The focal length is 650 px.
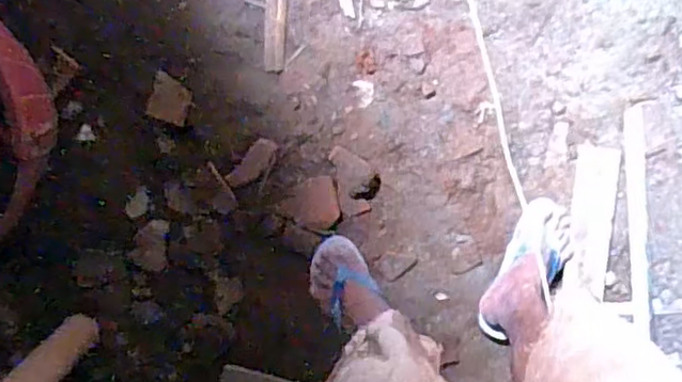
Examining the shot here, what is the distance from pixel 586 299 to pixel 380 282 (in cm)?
42.9

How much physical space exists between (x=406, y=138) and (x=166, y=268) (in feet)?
1.468

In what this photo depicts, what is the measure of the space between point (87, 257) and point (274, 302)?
30.8 cm

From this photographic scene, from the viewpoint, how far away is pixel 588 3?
1066 mm

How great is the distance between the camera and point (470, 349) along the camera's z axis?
1.133m

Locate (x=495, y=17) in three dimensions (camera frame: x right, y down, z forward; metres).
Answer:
(0.250, -0.281, 1.054)

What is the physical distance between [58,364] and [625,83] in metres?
1.028

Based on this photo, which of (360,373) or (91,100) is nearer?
(360,373)

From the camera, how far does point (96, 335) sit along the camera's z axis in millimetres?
1060

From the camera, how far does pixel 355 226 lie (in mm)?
1084

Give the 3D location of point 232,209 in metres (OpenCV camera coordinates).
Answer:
(-0.179, 0.031, 1.076)

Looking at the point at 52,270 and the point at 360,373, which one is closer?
the point at 360,373

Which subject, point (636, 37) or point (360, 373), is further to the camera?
point (636, 37)

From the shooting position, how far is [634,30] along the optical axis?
1.081 metres

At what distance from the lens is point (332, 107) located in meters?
1.055

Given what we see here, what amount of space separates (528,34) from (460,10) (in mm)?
125

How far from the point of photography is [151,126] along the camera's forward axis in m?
1.036

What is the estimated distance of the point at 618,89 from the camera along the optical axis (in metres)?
1.092

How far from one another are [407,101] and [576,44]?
299mm

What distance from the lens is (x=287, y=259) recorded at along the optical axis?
42.94 inches

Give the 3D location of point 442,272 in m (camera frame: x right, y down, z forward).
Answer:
(0.171, 0.138, 1.110)
